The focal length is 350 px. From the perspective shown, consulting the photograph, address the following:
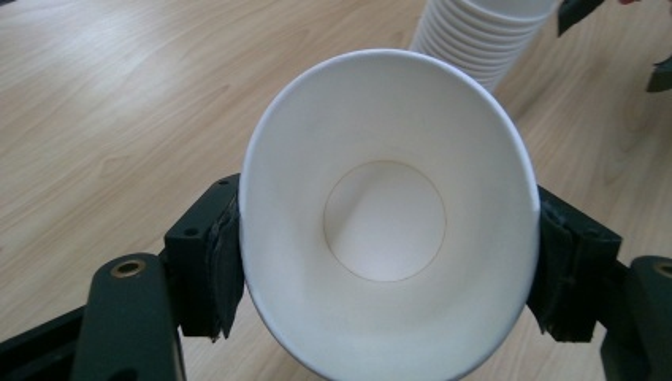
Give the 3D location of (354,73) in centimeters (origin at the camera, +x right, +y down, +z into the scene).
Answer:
(0.5, -3.0, 8.9)

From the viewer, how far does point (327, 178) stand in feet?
0.37

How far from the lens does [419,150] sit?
0.10 m

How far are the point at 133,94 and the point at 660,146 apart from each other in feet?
1.47

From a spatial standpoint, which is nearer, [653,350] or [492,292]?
[653,350]

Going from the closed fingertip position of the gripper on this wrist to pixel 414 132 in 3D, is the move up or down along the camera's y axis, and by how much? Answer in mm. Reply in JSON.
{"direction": "up", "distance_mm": 19}

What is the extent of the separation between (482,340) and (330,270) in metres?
0.05

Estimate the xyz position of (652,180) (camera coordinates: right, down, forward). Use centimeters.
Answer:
(26.6, -0.9, 28.7)

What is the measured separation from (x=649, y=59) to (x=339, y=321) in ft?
1.55

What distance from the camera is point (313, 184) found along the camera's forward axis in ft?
0.35

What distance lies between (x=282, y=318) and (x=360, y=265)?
42mm

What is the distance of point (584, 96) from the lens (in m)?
0.33

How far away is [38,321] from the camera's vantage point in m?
0.18

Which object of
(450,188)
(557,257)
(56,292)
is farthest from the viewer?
(56,292)

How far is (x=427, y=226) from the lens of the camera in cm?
11.4

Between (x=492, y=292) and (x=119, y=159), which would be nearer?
(x=492, y=292)

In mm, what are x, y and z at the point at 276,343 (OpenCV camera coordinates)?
(-33, 85, 190)

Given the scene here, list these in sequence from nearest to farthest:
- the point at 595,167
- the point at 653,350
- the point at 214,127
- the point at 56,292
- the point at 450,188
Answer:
the point at 653,350 → the point at 450,188 → the point at 56,292 → the point at 214,127 → the point at 595,167

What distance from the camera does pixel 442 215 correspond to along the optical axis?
11.2 centimetres

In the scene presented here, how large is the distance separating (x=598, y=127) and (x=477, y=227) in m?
0.30

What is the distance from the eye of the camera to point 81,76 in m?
0.26

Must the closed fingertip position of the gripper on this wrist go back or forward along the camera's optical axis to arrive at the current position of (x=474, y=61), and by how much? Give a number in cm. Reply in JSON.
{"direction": "forward", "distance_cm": 10.9}

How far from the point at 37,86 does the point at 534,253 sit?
32.7 centimetres

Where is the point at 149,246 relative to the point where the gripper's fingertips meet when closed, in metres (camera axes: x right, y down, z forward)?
(-0.122, 0.032, 0.094)

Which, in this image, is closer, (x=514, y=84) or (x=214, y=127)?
(x=214, y=127)

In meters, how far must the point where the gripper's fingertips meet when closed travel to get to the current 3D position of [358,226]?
0.01

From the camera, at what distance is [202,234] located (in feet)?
0.22
